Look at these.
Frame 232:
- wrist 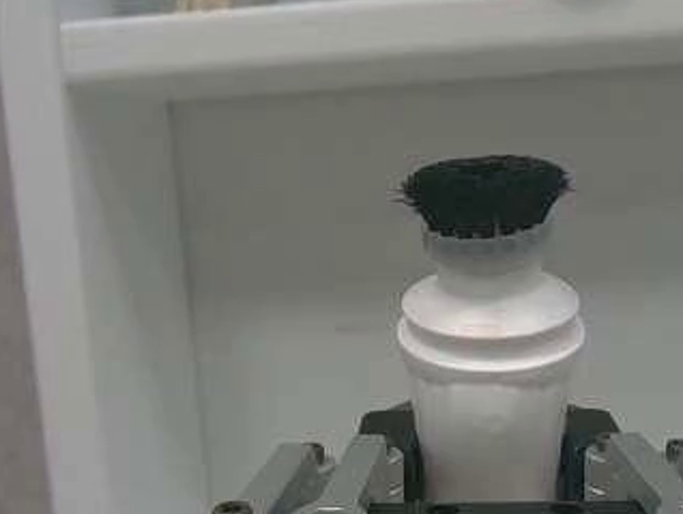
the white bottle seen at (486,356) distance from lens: 18.0 centimetres
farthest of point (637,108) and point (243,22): Point (637,108)
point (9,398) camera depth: 35.7 centimetres
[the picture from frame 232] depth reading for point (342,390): 33.5 centimetres
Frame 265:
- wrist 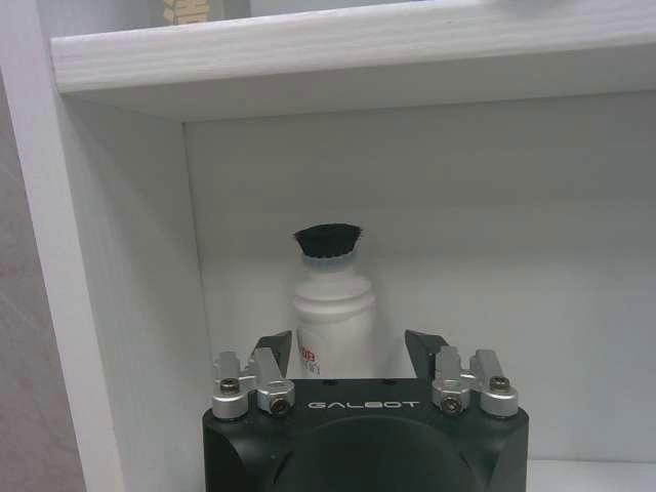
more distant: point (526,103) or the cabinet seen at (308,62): Point (526,103)
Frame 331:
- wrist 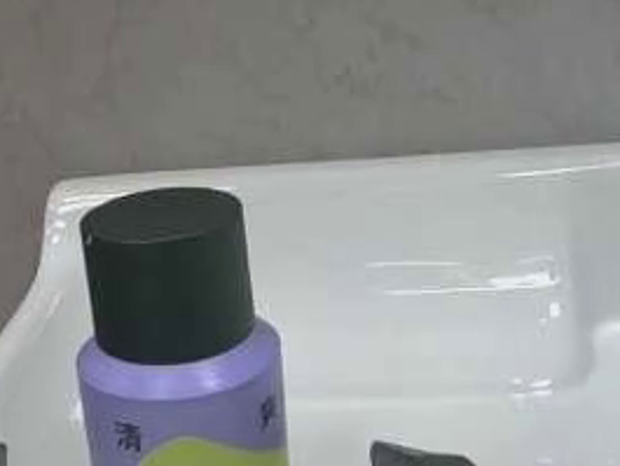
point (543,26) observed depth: 38.3 centimetres
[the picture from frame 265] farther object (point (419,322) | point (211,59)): Point (419,322)
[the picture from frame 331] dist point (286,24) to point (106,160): 9.9 centimetres
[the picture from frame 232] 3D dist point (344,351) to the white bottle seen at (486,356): 15.7 centimetres
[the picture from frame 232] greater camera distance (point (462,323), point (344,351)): Point (344,351)
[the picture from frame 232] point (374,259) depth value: 32.8 centimetres
